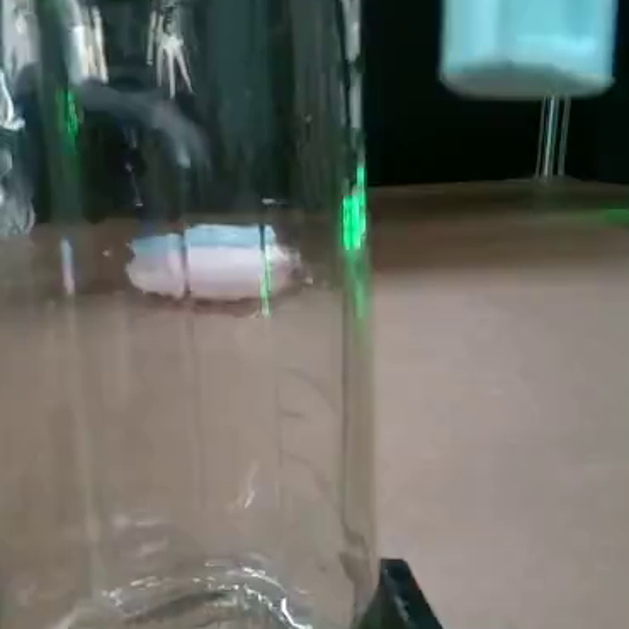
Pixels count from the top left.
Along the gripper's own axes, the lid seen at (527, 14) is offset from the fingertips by 5.1 inches to the right, 6.8 inches up and 5.1 inches forward.
